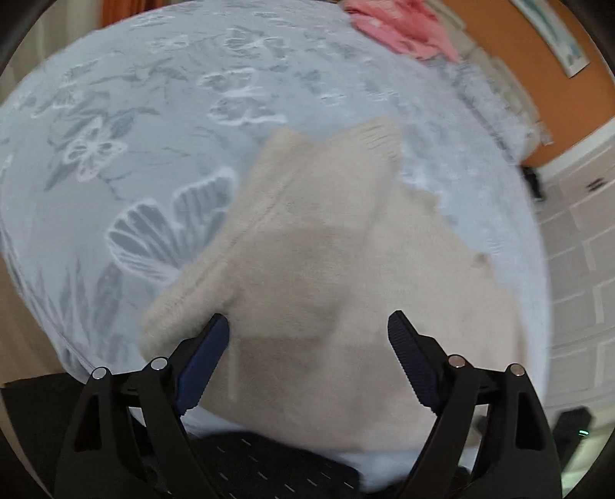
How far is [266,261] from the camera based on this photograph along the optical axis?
0.536ft

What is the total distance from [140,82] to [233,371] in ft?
0.983

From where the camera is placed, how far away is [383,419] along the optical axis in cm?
16.3

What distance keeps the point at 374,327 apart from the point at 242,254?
0.394 feet

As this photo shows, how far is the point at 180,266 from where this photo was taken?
0.465 feet

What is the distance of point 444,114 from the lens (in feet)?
1.760

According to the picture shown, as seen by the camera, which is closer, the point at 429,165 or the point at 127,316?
the point at 127,316

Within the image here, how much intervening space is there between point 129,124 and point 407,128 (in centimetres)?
40.4

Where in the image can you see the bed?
(115, 127)

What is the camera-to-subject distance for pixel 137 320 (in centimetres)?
11.8

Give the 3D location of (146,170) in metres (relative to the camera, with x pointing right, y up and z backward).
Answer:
(-0.127, 0.063, -0.147)

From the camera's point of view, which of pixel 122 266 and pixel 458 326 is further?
pixel 458 326

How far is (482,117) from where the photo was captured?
93.0 cm

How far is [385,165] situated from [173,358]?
0.869 ft

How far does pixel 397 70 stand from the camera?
50.8 cm

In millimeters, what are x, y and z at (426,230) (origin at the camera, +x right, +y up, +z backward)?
(133, 23, -242)

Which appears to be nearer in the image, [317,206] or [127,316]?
[127,316]

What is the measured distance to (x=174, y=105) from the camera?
17.3cm
